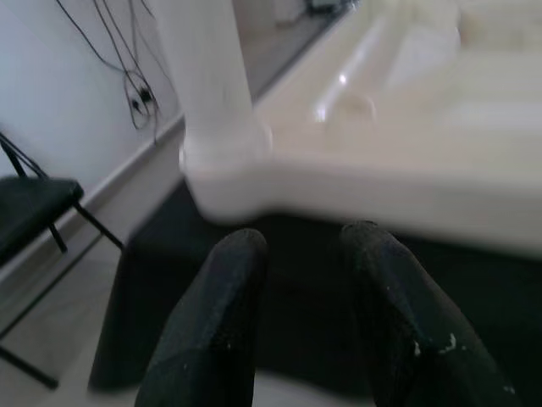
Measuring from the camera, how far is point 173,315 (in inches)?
2.62

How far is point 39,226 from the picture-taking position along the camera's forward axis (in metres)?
0.861

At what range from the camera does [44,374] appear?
0.845 meters

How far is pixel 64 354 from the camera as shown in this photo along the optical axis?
859 mm

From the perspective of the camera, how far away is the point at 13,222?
2.753 ft

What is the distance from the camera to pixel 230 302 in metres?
0.065

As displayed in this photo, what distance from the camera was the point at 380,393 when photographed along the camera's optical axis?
0.224 ft

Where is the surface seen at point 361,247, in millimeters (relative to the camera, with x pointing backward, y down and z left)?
(-80, 11, -21)

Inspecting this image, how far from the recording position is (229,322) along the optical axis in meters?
0.062

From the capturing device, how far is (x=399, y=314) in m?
0.062
